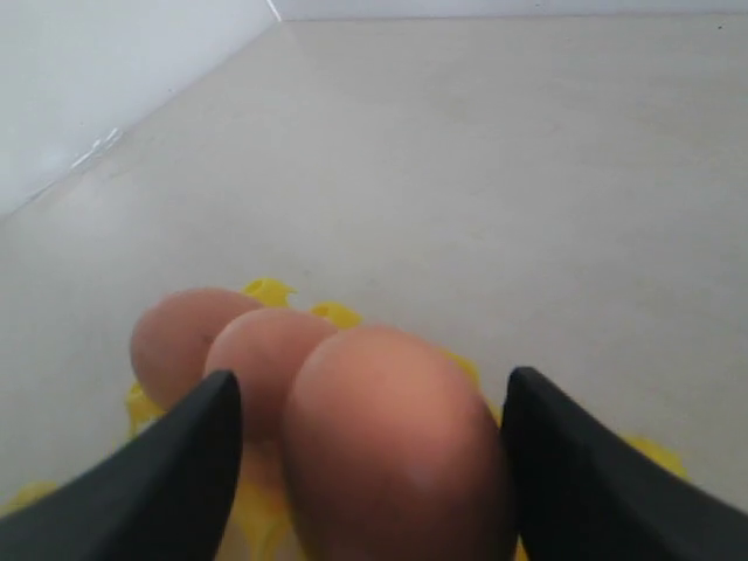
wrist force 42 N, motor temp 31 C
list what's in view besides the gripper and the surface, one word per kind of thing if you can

Eggs, carton

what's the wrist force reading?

42 N

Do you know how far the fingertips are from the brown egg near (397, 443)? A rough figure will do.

0.03 meters

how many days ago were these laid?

Can't tell when they were laid from a photo.

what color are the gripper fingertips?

They're black.

